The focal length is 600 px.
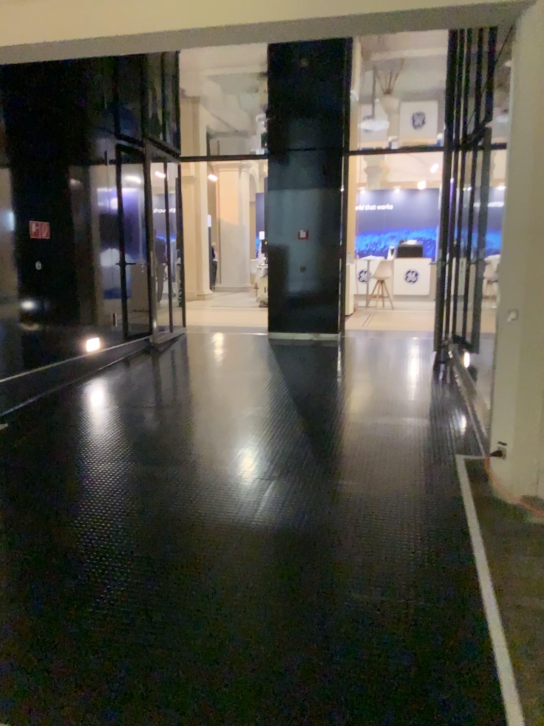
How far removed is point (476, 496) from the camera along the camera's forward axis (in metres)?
3.84

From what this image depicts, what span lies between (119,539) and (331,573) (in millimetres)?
1121

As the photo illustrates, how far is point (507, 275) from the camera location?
3834 millimetres

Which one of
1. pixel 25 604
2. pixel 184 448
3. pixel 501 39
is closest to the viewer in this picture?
pixel 25 604

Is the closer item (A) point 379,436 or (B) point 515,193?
(B) point 515,193

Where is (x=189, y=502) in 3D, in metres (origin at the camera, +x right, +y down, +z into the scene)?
(-0.48, 0.88, 3.56)

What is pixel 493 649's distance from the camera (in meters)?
2.31

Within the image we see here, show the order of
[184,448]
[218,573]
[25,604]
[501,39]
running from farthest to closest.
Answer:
[184,448], [501,39], [218,573], [25,604]

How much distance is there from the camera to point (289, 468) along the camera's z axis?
158 inches

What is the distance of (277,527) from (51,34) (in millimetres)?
3595

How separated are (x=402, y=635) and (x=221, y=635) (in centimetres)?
72

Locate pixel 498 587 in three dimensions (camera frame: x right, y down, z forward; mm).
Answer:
(1090, 1109, 2855)

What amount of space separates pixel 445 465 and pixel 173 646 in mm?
2327

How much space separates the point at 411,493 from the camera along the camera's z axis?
363cm

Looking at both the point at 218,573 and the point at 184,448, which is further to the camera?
the point at 184,448

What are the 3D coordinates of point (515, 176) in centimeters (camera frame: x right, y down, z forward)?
(151, -111, 369)

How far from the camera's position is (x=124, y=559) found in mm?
2945

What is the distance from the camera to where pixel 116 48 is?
4086mm

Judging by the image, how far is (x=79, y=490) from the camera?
370cm

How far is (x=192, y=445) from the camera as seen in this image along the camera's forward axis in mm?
4441

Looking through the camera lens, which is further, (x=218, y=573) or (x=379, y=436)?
(x=379, y=436)

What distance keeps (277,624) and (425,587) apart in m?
0.71

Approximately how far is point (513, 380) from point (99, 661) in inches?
113
